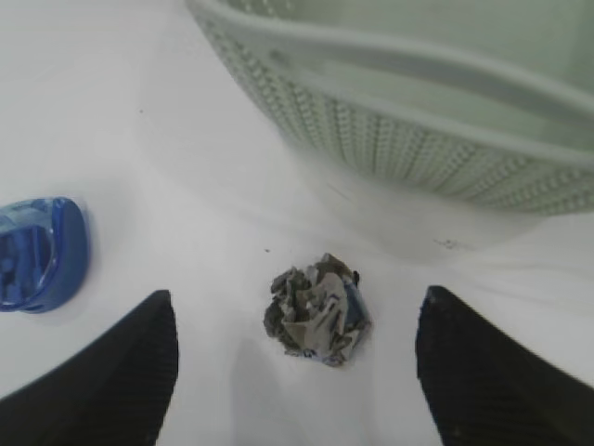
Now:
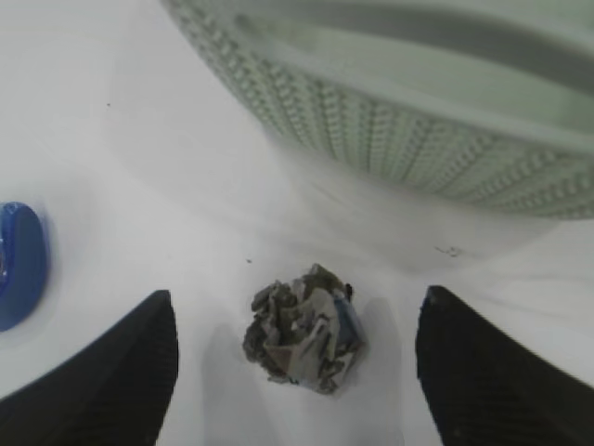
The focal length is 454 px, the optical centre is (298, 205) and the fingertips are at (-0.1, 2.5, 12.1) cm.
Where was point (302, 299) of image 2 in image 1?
[315, 283]
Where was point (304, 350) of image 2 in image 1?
[318, 325]
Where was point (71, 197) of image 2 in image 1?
[109, 193]
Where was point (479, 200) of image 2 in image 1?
[471, 197]
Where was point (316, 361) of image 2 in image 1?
[328, 335]
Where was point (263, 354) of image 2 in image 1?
[281, 330]
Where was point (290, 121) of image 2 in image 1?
[307, 129]
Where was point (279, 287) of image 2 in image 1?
[295, 273]
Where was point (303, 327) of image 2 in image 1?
[316, 306]
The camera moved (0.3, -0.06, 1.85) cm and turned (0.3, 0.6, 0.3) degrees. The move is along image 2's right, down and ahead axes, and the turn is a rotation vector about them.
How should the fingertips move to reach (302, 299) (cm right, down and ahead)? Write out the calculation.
Match in image 1: (315, 283)
Lens distortion: small
With the camera's turn undone = (315, 283) rotated by (-0.3, -0.6, -0.3) degrees = (311, 285)
Shift in y = 285 - 299 = -14 px
Pixels from centre = 285 - 205 = 80 px
Depth = (focal length * move down - pixels from centre * move ahead) / shift = (454 * (-0.06) - 80 * 1.85) / (-14) = (-27.24 - 148) / (-14) = -175.24 / (-14) = 12.5 cm
Right of the camera = (x - centre x) * depth / focal length = (302 - 298) * 12.5 / 454 = 0.1 cm
Down from the camera = (y - centre y) * depth / focal length = (299 - 205) * 12.5 / 454 = 2.6 cm
Offset = (right, down, depth) - fingertips = (0.1, 2.6, 12.5) - (-0.1, 2.5, 12.1) = (0.2, 0.1, 0.4) cm
Between the fingers? yes
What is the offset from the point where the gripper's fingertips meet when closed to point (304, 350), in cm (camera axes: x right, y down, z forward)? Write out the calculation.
Match in image 1: (318, 325)
Lens distortion: small
With the camera's turn undone = (318, 325) rotated by (-0.3, -0.6, -0.3) degrees = (314, 327)
Shift in y = 327 - 350 = -23 px
Pixels from centre = 327 - 205 = 122 px
Depth = (focal length * move down - pixels from centre * move ahead) / shift = (454 * (-0.06) - 122 * 1.85) / (-23) = (-27.24 - 225.7) / (-23) = -252.94 / (-23) = 11.0 cm
Right of the camera = (x - centre x) * depth / focal length = (304 - 298) * 11.0 / 454 = 0.1 cm
Down from the camera = (y - centre y) * depth / focal length = (350 - 205) * 11.0 / 454 = 3.5 cm
Offset = (right, down, depth) - fingertips = (0.1, 3.5, 11.0) - (-0.1, 2.5, 12.1) = (0.2, 1.0, -1.1) cm
Between the fingers? yes
